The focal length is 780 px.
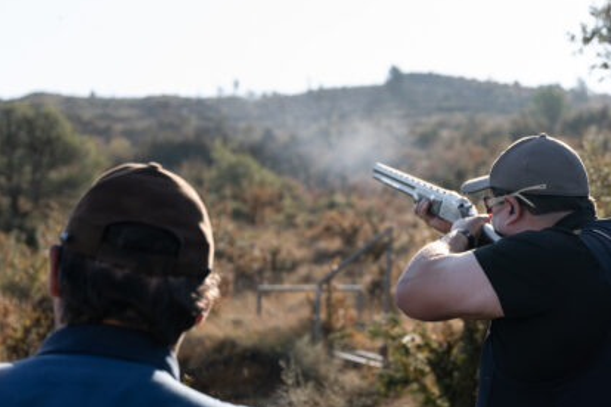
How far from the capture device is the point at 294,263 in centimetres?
1845

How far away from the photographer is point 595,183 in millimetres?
6629

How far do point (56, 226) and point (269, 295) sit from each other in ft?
20.3

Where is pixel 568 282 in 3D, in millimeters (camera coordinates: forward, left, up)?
(2148, -743, -222)

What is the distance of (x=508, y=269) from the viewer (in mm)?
2173

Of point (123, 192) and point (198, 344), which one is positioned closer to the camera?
point (123, 192)

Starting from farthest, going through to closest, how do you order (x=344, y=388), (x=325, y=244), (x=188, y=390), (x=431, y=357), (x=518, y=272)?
(x=325, y=244) → (x=344, y=388) → (x=431, y=357) → (x=518, y=272) → (x=188, y=390)

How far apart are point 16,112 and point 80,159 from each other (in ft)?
7.74

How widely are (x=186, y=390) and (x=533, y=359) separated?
112 centimetres

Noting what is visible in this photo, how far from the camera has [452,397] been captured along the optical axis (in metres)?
6.24

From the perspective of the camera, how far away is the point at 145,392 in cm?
136

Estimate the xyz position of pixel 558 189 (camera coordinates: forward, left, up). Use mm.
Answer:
(2470, -815, 46)

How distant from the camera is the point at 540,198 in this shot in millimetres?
2494

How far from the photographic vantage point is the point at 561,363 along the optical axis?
210cm

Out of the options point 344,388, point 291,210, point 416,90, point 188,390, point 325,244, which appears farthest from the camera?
point 416,90

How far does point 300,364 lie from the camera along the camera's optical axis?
8792 mm

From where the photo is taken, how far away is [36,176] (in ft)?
85.2

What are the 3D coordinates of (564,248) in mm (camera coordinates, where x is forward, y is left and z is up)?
(2200, -746, -129)

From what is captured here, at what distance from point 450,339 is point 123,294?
208 inches

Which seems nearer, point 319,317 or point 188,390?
point 188,390

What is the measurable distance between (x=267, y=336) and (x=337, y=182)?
2421cm

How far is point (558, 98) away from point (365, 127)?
50.0ft
